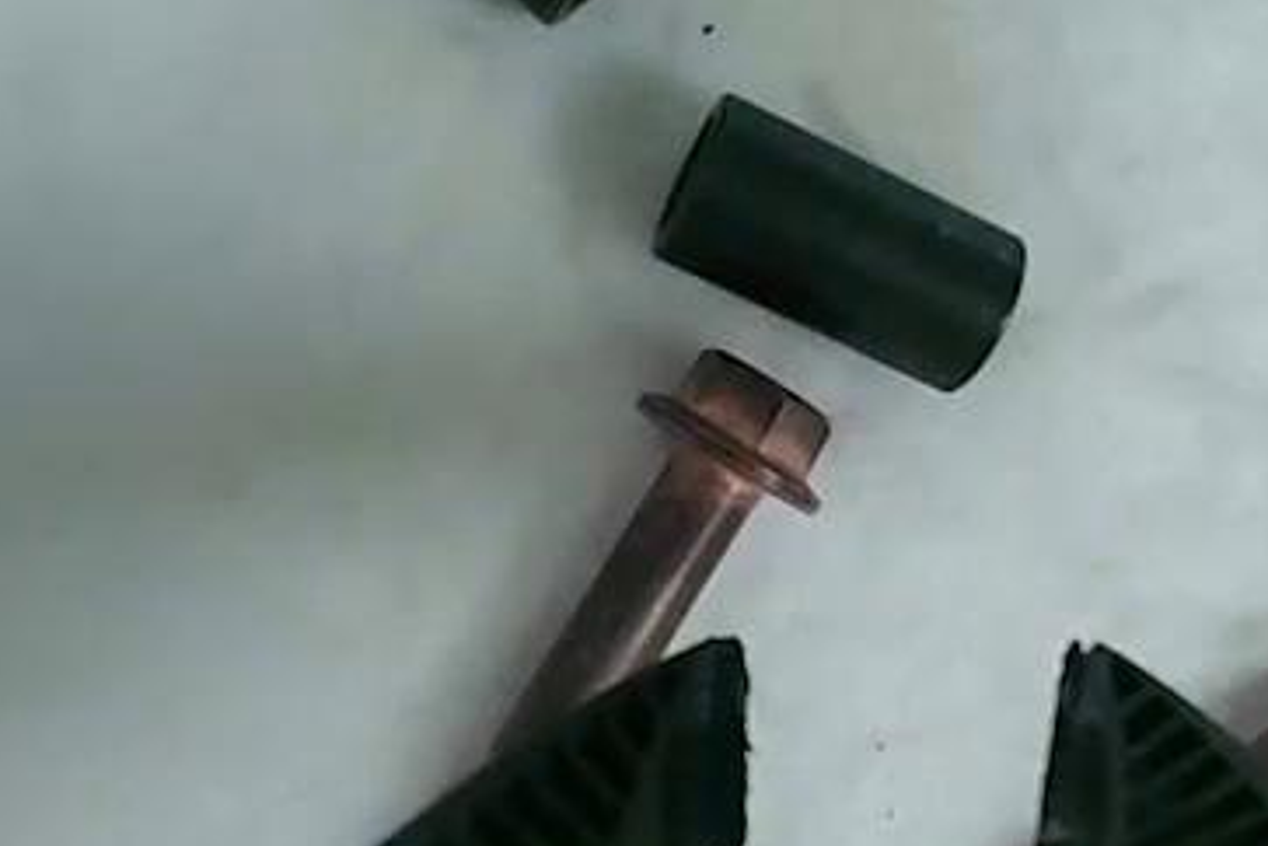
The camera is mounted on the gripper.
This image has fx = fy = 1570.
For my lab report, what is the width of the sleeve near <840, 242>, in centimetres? about 1.7 centimetres
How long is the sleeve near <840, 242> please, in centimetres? about 3.4 centimetres
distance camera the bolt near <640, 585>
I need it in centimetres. about 15.7 centimetres
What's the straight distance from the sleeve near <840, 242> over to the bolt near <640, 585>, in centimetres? about 3.9 centimetres
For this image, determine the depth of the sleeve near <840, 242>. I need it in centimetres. about 15.1 centimetres
